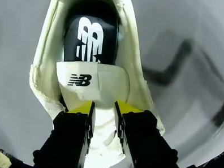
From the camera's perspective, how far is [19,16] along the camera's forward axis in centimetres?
13.5

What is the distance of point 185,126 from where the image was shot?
0.22 m

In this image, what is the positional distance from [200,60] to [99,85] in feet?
0.65

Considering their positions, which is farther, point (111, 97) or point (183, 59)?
point (183, 59)

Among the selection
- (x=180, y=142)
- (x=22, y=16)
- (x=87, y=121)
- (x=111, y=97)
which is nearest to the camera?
(x=87, y=121)

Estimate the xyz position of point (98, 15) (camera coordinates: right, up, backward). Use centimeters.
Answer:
(-1.4, 7.1, -11.0)

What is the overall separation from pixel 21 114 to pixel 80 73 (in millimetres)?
197

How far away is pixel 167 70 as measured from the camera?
0.595 ft

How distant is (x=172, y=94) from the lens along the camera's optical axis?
0.641ft

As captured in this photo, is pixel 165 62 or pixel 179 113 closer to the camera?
pixel 165 62

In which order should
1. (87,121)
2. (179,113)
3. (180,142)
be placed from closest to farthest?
(87,121) < (179,113) < (180,142)

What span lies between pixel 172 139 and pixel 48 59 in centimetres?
28.4

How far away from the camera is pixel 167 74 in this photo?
184 millimetres

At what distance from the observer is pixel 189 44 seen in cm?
17.1

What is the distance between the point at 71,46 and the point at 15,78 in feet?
0.48

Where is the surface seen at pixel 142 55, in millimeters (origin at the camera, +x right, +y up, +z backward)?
(46, 41, -171)

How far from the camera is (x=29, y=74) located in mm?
168

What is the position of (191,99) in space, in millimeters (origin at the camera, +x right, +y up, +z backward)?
(160, -41, -205)

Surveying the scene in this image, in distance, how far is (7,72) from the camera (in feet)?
0.54

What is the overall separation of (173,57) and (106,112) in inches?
5.47

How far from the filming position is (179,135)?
0.23 meters

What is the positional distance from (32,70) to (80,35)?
0.205 feet

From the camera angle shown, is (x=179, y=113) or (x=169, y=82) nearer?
(x=169, y=82)
